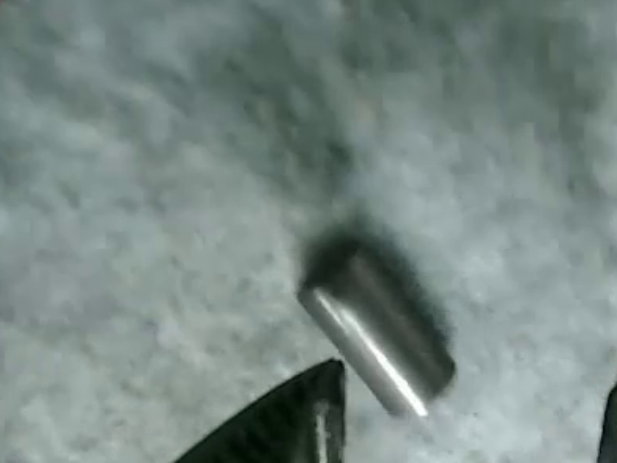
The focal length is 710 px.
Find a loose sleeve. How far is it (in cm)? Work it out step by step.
Location: (375, 328)
Edges: (319, 246), (439, 396)
Size in pixels = √((439 - 319)² + (396 - 246)²) = 192 px
Physical size ≈ 3.9 cm
Distance from the camera = focal length · physical size / size in pixels = 710 · 3.9 / 192 = 14.4 cm
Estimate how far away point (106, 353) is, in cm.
14.7
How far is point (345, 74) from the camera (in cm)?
13.6
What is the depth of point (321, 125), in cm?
13.8
